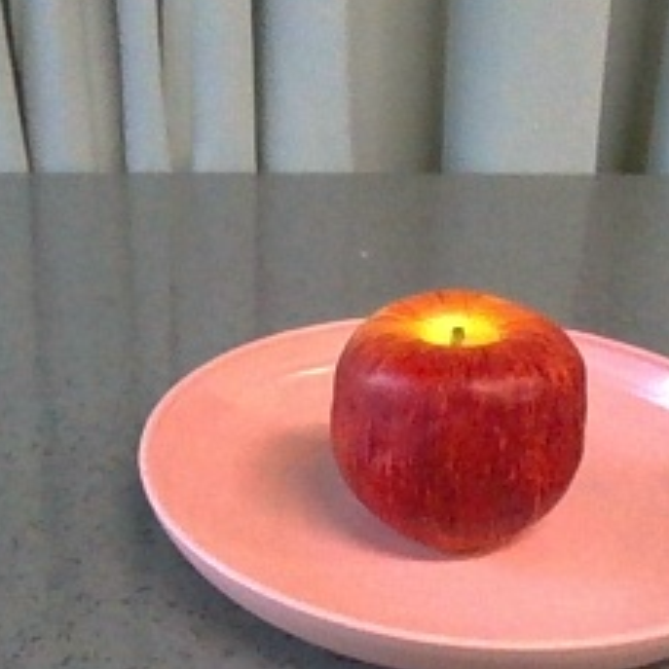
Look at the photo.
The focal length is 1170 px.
I need the width of the apple. Report lengths in centimetres.

About 6.8 centimetres across.

Could you tell me how far apart the plate @ (664, 562) and the apple @ (460, 422) really are in centimetres?

Roughly 8.0 centimetres in a straight line.

